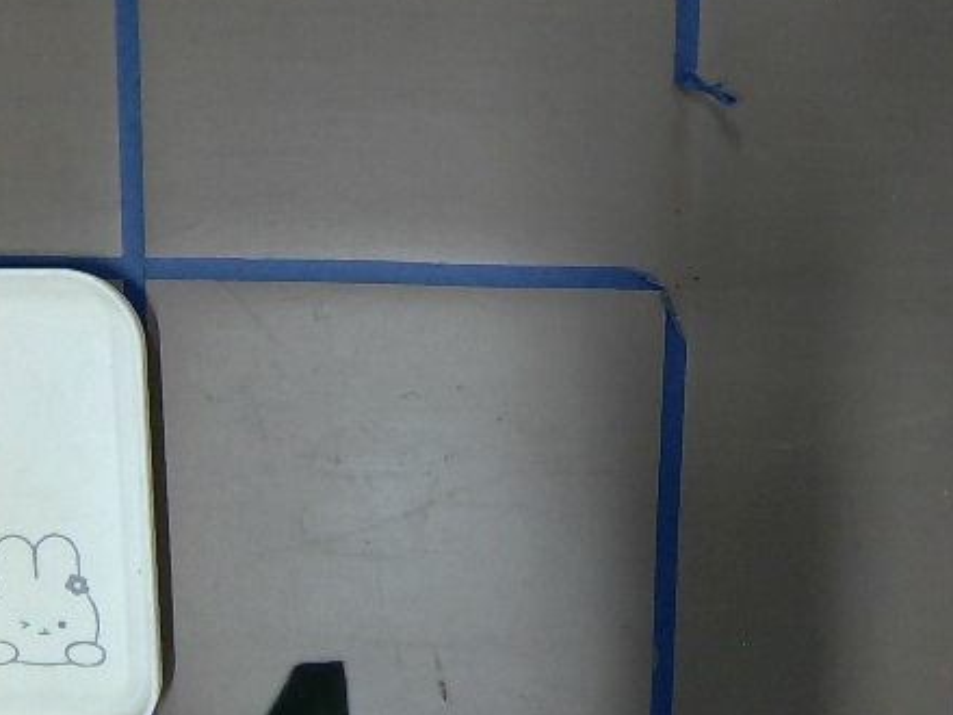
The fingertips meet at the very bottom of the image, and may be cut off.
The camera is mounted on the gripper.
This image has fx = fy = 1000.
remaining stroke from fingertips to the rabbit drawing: 0.290 metres
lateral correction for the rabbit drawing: left
